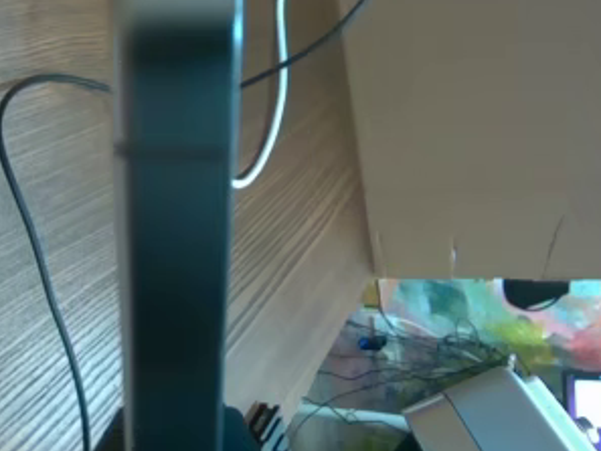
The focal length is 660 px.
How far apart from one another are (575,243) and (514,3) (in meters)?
0.304

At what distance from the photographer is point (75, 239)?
39.9cm

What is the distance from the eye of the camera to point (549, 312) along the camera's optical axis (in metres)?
2.441

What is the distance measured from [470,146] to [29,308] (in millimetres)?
636

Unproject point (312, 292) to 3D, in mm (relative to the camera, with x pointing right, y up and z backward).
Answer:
(10, -76, -764)

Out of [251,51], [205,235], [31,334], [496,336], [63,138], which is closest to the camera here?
[205,235]

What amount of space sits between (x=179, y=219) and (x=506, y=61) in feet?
2.678

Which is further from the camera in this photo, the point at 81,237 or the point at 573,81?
the point at 573,81

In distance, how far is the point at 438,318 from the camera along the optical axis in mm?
2583

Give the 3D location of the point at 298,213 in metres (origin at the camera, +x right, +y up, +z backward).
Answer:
(-0.006, 0.013, -0.727)

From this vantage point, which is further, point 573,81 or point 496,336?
point 496,336

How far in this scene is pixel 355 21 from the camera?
836mm

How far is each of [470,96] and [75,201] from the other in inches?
22.53

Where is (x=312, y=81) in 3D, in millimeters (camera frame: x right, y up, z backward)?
(11, 166, -767)

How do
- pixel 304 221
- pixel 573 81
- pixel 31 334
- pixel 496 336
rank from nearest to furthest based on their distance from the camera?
pixel 31 334 < pixel 304 221 < pixel 573 81 < pixel 496 336

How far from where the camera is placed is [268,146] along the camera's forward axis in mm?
642

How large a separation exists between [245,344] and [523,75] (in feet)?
1.500

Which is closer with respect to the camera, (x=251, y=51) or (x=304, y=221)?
(x=251, y=51)

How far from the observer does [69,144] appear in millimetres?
394

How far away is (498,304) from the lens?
249.1 cm

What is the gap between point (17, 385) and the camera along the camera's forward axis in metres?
0.354

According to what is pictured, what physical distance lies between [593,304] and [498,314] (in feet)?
0.970

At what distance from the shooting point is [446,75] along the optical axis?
834mm
